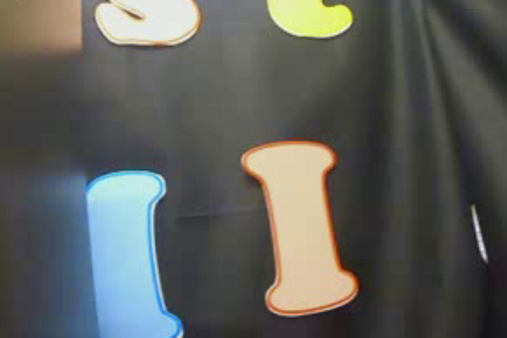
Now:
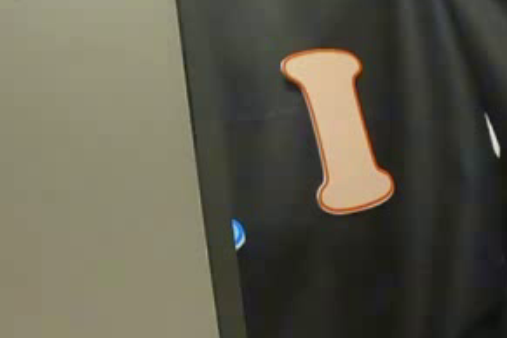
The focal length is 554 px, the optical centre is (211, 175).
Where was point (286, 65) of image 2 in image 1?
[248, 158]
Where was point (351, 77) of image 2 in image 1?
[321, 172]
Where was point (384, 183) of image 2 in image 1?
[346, 285]
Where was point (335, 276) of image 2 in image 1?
out of view
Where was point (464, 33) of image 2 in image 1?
[457, 121]
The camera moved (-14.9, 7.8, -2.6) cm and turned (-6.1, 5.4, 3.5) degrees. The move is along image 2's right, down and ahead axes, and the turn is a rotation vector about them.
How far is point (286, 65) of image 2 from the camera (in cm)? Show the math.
Match in image 1: (248, 158)
Lens distortion: too large to triangulate
Estimated depth ≈ 90.8 cm
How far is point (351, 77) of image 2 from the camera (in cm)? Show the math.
Match in image 1: (321, 172)
Lens distortion: too large to triangulate
Estimated depth ≈ 93.9 cm
